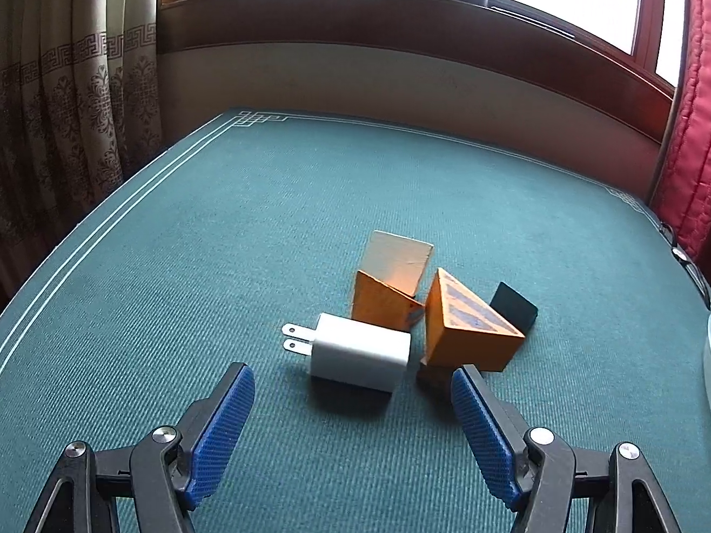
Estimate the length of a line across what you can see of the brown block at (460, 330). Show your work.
Actual size ≈ 3.9 cm
Endpoints: (432, 366), (484, 302)
Size in pixels = √((484 - 432)² + (366 - 302)²) = 82 px
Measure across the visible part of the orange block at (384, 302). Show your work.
Actual size ≈ 3.7 cm
Endpoints: (353, 294), (422, 312)
Size in pixels = √((422 - 353)² + (312 - 294)²) = 71 px
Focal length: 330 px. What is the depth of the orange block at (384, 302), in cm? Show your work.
Depth = focal length · actual size / size in pixels = 330 · 3.7 / 71 = 17.2 cm
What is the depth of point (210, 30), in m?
0.445
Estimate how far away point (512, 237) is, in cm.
27.5
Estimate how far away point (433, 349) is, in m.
0.148
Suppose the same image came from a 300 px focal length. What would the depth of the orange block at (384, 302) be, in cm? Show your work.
Depth = focal length · actual size / size in pixels = 300 · 3.7 / 71 = 15.6 cm
